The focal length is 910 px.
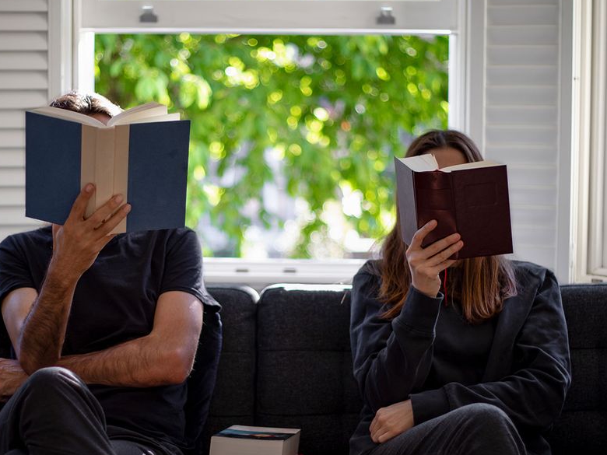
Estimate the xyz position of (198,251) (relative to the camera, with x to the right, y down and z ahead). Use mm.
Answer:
(-244, 56, 2113)

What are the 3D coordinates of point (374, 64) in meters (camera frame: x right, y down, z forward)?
(0.33, -0.76, 4.28)

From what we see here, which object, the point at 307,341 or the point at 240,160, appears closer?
the point at 307,341

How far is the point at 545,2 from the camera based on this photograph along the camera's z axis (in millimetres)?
2673

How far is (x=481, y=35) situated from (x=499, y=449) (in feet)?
4.81

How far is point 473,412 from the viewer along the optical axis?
5.41 feet

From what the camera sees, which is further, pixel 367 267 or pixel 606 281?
pixel 606 281

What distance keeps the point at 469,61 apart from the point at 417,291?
111 cm

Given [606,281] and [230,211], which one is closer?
[606,281]

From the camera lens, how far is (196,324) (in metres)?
1.99

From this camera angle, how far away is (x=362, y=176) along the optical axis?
187 inches

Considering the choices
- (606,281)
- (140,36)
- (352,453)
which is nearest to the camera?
(352,453)

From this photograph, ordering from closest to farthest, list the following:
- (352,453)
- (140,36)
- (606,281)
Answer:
(352,453), (606,281), (140,36)

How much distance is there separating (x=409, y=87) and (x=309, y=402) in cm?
270

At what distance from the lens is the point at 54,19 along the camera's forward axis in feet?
8.86

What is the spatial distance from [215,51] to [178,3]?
1628 millimetres

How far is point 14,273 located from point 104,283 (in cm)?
22

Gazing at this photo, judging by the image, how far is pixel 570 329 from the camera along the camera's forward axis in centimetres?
221

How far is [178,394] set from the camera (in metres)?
2.03

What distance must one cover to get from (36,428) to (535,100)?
174 centimetres

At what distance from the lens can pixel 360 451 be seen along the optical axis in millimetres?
1923

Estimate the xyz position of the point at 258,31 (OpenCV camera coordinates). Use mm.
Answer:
(-138, -601, 2798)

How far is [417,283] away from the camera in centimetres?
183
